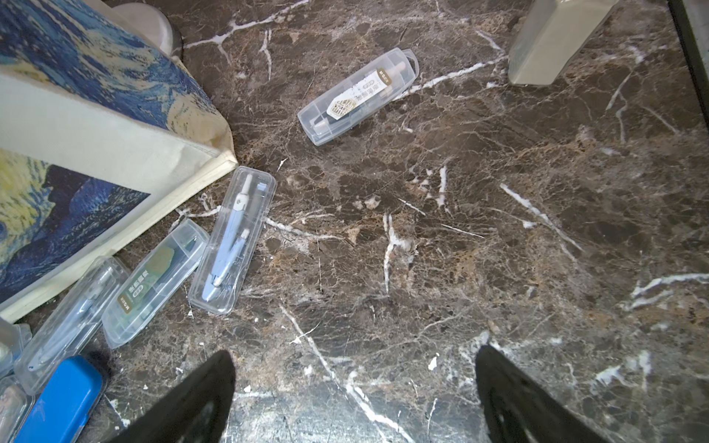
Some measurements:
Compute the x-y correction (gripper frame, no approach) needed to point the gripper at the blue case located at column 65, row 400. A rough figure will do.

11 inches left; 7 inches down

Please estimate how far the blue case located at column 65, row 400 lies ahead of the gripper tips along its pointing axis. A rough figure will do.

3 inches

